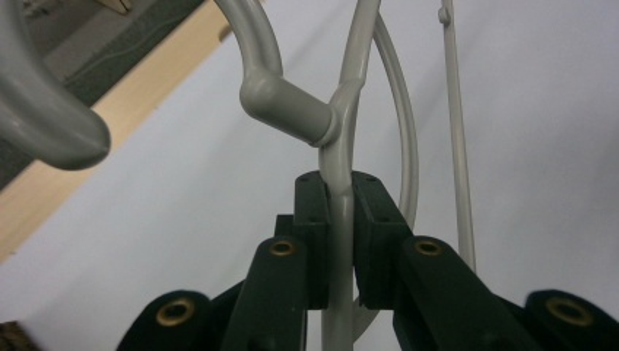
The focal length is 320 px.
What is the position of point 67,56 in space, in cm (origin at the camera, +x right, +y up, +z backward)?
(-107.4, 53.1, -139.6)

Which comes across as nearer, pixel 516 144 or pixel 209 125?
pixel 516 144

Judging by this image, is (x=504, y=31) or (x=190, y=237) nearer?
(x=190, y=237)

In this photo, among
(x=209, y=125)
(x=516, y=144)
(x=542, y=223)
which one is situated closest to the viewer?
(x=542, y=223)

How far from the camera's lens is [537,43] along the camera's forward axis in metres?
0.342

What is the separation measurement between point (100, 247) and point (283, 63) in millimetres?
272

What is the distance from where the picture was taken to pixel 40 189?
0.358 metres

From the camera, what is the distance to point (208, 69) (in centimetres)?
38.0

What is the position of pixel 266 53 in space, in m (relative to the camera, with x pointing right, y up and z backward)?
(-0.011, 0.032, -0.083)

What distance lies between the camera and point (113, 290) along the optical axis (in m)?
0.282

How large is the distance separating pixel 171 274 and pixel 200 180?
0.092m

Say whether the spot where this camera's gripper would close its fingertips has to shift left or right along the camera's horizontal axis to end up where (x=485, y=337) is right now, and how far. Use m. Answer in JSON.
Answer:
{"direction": "right", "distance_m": 0.017}

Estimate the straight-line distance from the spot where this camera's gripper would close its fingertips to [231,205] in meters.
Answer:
0.210

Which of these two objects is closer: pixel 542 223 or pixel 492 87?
pixel 542 223

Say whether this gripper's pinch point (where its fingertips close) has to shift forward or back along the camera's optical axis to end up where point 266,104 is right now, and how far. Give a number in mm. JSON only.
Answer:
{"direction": "back", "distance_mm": 34}

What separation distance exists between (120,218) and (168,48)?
24.5 cm

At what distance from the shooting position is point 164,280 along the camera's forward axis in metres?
0.281

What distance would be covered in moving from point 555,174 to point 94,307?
429mm

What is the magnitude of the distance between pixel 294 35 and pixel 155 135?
0.201 m

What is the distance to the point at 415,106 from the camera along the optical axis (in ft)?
1.076

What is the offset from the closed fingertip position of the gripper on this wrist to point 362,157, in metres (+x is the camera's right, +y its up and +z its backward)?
(0.043, 0.026, -0.198)

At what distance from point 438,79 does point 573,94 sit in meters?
0.129

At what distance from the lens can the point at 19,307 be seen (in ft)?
0.930

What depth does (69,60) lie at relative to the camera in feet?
4.542

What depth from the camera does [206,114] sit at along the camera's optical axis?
1.155ft

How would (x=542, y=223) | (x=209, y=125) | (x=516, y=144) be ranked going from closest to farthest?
(x=542, y=223)
(x=516, y=144)
(x=209, y=125)

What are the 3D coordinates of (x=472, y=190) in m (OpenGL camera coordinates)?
(0.148, -0.014, -0.287)
